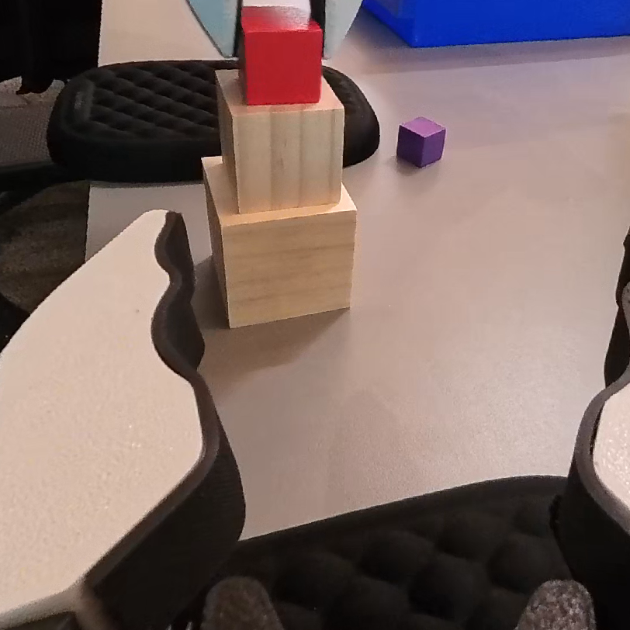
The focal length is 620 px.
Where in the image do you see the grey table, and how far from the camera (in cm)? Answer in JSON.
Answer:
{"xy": [506, 320], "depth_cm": 26.3}

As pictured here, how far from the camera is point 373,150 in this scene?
366 millimetres

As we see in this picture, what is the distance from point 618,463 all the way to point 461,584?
4.22 inches

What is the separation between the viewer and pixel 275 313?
0.260m

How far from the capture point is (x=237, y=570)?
0.556 ft

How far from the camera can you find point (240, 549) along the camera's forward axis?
0.174 meters

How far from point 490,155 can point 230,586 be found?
0.351 metres

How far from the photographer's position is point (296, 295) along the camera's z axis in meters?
0.256

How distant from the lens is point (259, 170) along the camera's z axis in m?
0.219

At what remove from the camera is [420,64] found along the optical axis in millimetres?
480

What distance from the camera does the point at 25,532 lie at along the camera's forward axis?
7.2 cm

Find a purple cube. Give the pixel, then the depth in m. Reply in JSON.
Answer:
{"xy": [420, 141], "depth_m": 0.345}

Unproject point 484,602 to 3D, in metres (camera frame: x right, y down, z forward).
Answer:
(0.044, 0.072, 0.161)

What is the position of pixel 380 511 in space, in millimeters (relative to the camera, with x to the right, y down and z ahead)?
(20, 54, 181)
